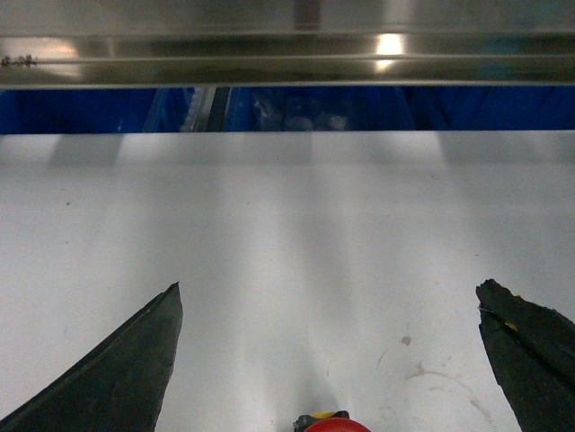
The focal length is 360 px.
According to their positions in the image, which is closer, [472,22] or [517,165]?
[472,22]

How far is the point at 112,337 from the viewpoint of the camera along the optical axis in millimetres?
77

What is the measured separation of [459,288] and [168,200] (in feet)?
0.697

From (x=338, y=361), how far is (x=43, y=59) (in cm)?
24.8

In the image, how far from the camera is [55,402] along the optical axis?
0.061 meters

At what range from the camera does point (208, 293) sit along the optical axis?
0.233 m

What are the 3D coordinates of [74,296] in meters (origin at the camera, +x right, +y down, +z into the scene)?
(-0.143, 0.046, 0.234)

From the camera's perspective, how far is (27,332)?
0.729ft

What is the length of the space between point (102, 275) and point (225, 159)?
122 mm

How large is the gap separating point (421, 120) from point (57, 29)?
63.2 centimetres

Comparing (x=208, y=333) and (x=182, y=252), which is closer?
(x=208, y=333)

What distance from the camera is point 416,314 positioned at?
0.226 meters

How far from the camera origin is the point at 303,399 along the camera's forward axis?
0.662 feet

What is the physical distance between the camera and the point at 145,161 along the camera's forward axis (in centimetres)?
28.9

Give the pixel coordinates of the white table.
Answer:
[287,234]

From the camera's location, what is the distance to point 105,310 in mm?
229

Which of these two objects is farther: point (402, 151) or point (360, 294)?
point (402, 151)

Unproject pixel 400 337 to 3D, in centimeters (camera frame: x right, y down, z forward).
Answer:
(6.3, 6.8, 21.9)
